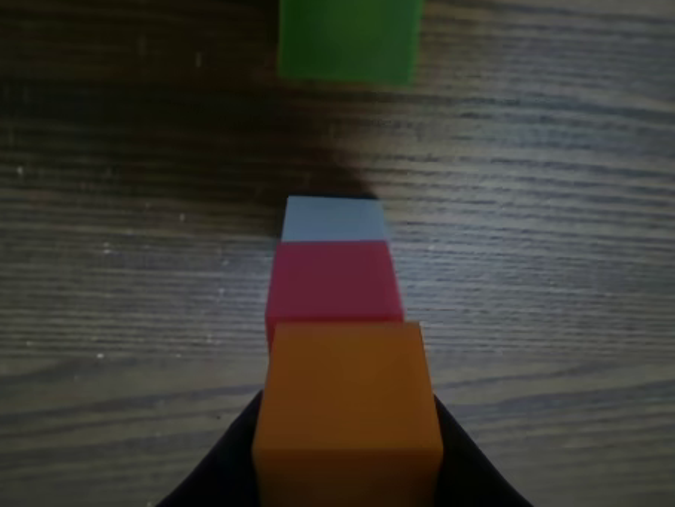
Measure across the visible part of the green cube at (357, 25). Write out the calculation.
Physical size ~ 2.5 cm
Opposite edges: (280, 23), (418, 28)
Apparent size = sqrt((418 - 280)**2 + (28 - 23)**2) = 138 px
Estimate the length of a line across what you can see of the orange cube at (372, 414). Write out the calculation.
Physical size ~ 2.6 cm
Opposite edges: (259, 414), (436, 414)
Apparent size = 436 - 259 = 177 px
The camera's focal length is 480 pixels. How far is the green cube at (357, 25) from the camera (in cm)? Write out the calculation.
Distance = focal length * physical size / apparent size = 480 * 2.5 / 138 = 8.7 cm
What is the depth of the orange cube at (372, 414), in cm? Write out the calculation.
Distance = focal length * physical size / apparent size = 480 * 2.6 / 177 = 7.1 cm
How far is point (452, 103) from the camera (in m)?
0.122
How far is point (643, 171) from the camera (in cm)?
13.4
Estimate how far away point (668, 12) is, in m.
0.114
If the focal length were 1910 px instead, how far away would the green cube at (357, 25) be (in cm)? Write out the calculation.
Distance = focal length * physical size / apparent size = 1910 * 2.5 / 138 = 34.6 cm
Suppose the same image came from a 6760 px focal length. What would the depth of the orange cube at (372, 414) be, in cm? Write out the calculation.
Distance = focal length * physical size / apparent size = 6760 * 2.6 / 177 = 99.3 cm
